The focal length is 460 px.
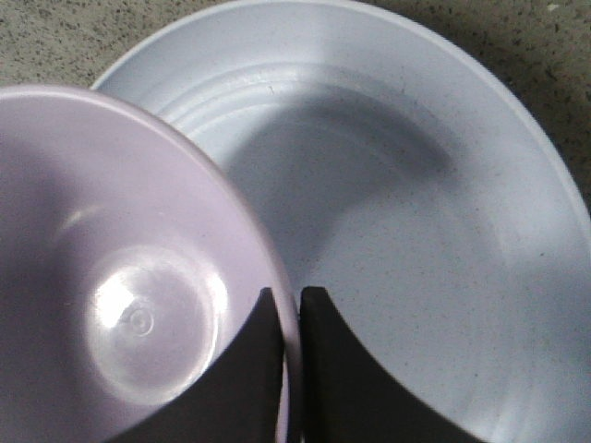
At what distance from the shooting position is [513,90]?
13.9cm

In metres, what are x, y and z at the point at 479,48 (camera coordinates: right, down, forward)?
(0.057, -0.053, 0.144)

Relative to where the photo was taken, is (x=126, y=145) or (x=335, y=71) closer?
(x=126, y=145)

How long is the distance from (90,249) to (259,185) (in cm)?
6.1

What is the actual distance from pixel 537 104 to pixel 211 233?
10.5 cm

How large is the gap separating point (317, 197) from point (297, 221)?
11 millimetres

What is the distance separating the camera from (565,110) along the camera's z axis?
0.134 metres

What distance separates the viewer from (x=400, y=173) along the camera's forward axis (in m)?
0.151

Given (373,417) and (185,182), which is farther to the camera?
(185,182)

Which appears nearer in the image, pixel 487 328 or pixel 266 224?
pixel 487 328

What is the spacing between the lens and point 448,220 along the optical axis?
0.145 meters

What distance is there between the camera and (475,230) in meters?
0.141

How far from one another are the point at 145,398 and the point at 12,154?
3.43 inches

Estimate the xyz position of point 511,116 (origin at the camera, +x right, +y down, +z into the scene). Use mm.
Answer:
(56, -26, 121)

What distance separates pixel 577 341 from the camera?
12.0 cm

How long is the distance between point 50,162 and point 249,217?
0.067m

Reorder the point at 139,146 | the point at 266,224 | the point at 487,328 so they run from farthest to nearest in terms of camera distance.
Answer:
the point at 266,224 > the point at 487,328 > the point at 139,146

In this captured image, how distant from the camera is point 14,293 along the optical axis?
0.148 m

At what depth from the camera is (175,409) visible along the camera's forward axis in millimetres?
65

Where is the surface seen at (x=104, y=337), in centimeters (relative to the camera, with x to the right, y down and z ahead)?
(-6.6, 4.2, 15.5)

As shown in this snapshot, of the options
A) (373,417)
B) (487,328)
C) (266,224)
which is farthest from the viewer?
(266,224)

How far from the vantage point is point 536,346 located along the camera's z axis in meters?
0.131
